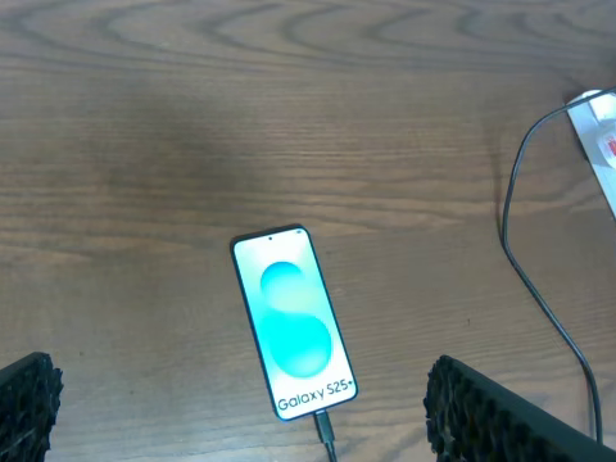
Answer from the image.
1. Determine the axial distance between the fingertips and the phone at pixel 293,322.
About 22.2 centimetres.
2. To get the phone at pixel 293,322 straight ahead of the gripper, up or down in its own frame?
Shift down.
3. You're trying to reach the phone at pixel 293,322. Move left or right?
Right, no doubt.
